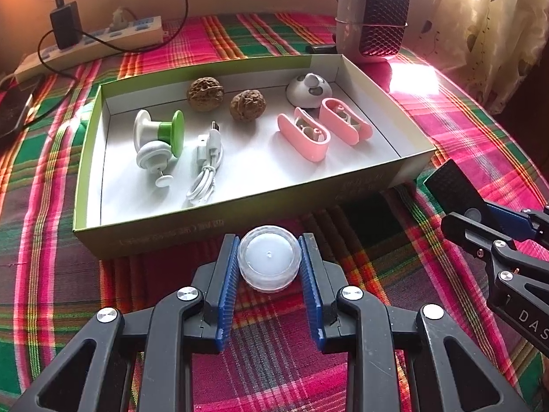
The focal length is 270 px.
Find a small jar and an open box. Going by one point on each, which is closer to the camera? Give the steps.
Small jar: pixel (269, 263), depth ≈ 10.8 cm
Open box: pixel (224, 221), depth ≈ 14.2 cm
Depths: 10.8 < 14.2
Closer: small jar
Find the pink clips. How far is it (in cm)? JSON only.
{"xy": [305, 134], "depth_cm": 20.7}
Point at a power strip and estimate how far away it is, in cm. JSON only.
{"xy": [93, 44], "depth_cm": 29.3}
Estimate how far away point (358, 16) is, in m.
0.271
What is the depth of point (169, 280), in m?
0.133
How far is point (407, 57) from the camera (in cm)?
39.4
